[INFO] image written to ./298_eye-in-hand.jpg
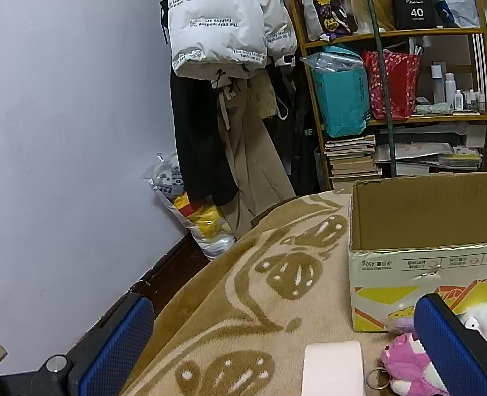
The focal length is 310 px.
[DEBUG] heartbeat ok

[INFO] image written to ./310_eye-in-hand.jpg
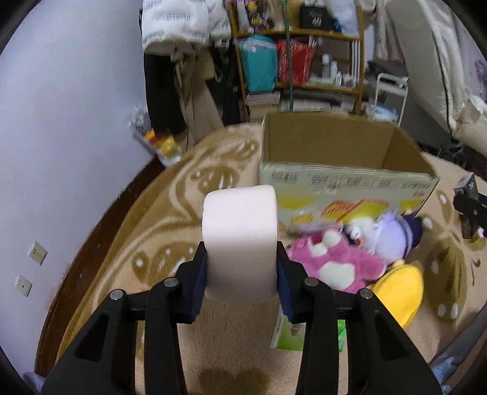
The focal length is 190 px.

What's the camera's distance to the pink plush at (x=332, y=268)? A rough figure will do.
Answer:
~7 in.
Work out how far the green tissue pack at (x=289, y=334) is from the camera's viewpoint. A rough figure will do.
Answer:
~5 in.
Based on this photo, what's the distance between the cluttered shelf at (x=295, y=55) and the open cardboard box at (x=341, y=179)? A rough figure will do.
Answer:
~36 in.
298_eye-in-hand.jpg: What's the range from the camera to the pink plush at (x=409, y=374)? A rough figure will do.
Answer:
~8 in.
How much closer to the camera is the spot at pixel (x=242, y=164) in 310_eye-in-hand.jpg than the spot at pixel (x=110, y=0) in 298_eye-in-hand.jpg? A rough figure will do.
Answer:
23 in.
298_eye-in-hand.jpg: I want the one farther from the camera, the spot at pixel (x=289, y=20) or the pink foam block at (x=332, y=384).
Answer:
The spot at pixel (x=289, y=20).
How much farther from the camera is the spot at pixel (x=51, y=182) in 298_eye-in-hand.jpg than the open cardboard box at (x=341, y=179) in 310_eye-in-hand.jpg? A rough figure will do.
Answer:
28 in.
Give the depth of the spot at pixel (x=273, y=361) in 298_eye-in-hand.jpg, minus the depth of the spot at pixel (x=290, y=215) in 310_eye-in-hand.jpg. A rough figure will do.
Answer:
3 in.
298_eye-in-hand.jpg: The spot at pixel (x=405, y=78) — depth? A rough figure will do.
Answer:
~36 in.
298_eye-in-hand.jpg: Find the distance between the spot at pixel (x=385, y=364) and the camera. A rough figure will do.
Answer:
~9 in.
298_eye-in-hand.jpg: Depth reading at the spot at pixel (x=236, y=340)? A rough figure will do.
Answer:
~14 in.
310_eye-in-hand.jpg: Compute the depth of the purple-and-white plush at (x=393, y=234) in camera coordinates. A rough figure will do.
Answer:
~7 in.
